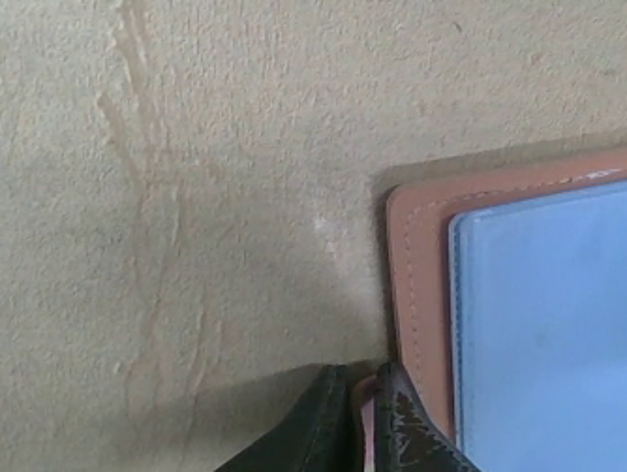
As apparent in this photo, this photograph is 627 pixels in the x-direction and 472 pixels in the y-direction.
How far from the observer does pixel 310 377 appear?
0.150 m

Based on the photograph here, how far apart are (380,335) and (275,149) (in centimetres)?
4.5

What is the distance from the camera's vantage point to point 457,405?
153 millimetres

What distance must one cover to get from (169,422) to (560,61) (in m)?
0.104

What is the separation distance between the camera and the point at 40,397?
5.47 inches

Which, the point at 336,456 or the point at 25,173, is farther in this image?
the point at 25,173

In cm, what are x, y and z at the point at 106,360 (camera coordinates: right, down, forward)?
(-3.8, 2.3, 13.9)

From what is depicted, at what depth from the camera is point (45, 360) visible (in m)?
0.137

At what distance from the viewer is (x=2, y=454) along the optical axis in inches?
5.56

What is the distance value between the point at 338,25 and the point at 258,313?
0.181ft

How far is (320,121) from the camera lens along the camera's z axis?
0.132 metres

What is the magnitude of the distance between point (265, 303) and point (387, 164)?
35 mm

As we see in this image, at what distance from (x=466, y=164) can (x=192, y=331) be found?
61 millimetres

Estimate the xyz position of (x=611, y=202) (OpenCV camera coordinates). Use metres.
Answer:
(0.060, -0.007, 0.142)

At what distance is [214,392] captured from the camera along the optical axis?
146 mm

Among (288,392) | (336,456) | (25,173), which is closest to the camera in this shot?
(336,456)

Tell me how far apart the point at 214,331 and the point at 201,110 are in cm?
4.2

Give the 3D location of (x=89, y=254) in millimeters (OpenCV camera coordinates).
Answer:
(-38, 3, 132)

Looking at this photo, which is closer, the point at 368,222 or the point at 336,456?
the point at 336,456

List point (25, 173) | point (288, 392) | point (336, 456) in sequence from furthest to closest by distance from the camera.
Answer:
point (288, 392)
point (25, 173)
point (336, 456)

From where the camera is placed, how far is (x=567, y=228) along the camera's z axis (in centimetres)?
14.2

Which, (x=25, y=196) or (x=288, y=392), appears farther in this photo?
(x=288, y=392)

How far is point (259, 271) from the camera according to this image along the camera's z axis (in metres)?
0.139
